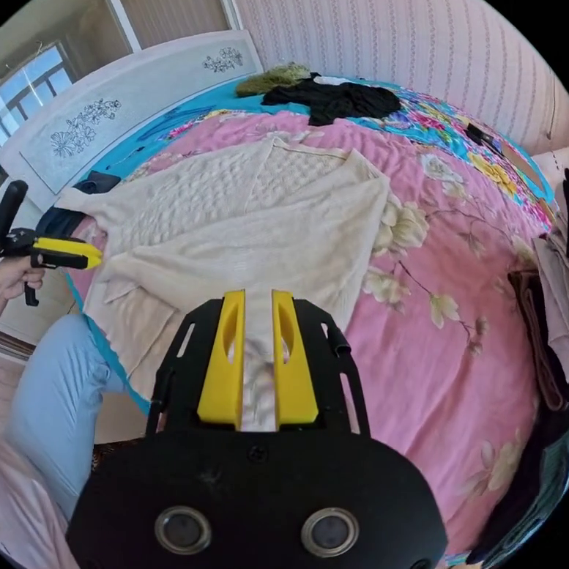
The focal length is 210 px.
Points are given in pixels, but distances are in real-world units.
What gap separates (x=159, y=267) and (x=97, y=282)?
0.680ft

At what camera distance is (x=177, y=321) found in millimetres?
305

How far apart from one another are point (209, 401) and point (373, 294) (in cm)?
30.8

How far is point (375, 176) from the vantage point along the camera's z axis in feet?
1.44

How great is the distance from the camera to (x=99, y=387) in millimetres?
383

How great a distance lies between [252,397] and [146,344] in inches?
8.11

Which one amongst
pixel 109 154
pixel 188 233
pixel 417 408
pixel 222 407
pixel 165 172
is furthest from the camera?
pixel 109 154

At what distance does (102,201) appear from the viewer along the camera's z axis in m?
0.51

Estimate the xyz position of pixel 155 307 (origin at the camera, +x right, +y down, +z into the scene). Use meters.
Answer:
(-0.227, 0.039, 0.316)

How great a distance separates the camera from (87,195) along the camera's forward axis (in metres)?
0.52

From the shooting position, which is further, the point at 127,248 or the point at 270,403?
the point at 127,248

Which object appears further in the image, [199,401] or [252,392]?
[252,392]

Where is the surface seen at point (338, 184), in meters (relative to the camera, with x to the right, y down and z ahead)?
(0.132, -0.234, 0.451)

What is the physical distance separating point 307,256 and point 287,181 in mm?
248

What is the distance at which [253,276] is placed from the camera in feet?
1.11

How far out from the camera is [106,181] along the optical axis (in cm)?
60.2

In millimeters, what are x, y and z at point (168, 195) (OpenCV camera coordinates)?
(-308, -246, 473)

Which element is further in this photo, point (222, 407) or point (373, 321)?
point (373, 321)

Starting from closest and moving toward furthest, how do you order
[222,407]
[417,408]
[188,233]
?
[222,407] → [417,408] → [188,233]

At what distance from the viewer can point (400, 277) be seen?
0.33 metres

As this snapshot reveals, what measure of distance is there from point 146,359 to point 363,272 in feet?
1.28

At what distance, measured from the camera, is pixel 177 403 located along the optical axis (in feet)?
0.18

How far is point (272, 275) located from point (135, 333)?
0.892ft
